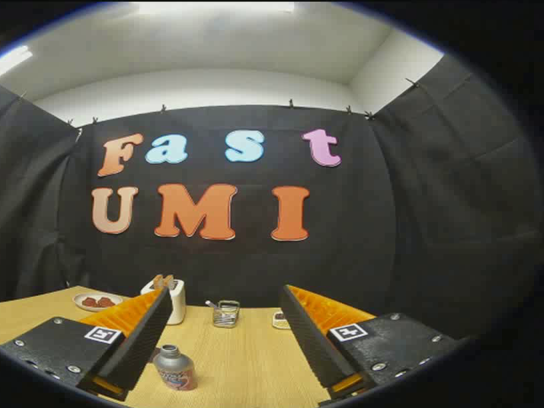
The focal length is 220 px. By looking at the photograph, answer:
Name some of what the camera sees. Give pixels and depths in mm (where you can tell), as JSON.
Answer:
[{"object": "wooden table", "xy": [247, 366], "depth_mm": 389}, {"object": "small silver bottle", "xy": [175, 368], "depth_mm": 237}, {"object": "glass cup", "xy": [226, 313]}, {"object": "white toaster", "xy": [175, 295]}, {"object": "white plate", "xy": [97, 302], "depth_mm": 572}]

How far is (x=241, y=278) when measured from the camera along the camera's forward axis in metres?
0.880

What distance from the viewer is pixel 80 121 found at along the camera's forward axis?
113.6 cm

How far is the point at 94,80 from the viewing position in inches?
47.94

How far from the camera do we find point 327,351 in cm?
6.8

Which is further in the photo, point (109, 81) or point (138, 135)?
point (109, 81)

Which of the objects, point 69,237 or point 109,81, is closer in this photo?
point 69,237

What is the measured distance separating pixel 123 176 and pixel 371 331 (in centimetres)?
113.8

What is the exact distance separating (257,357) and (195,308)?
0.432 m

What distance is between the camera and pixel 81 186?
0.814 meters

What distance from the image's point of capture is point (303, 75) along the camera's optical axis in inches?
65.33

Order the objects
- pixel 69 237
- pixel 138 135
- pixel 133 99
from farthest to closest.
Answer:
pixel 133 99
pixel 138 135
pixel 69 237

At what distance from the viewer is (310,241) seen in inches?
37.14

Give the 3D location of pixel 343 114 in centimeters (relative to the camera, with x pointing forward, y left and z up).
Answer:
(110.5, -43.5, 57.5)

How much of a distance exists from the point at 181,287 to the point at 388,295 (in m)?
1.012

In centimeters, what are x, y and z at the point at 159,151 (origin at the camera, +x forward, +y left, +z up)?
(93.2, 53.4, 30.8)

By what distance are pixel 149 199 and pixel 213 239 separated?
1.199 ft

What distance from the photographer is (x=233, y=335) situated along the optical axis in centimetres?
56.1
